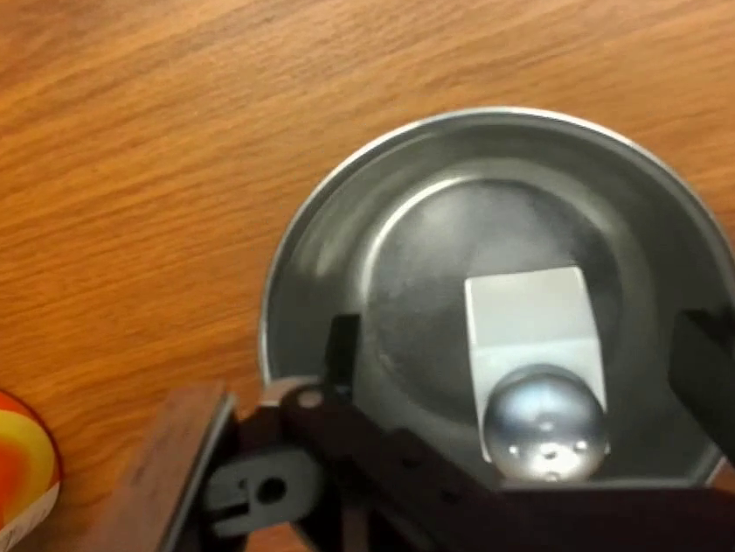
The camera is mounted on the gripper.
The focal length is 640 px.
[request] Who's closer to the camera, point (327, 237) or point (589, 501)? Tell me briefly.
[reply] Going with point (589, 501).
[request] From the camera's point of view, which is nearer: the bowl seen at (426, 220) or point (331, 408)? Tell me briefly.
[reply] Going with point (331, 408).
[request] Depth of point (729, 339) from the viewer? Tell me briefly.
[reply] 13.3 cm from the camera.
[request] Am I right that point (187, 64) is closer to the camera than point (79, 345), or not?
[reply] Yes
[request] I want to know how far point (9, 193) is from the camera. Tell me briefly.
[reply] It's about 23.2 cm away.
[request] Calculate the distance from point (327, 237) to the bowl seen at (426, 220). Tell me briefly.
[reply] About 3.1 cm, straight-line.
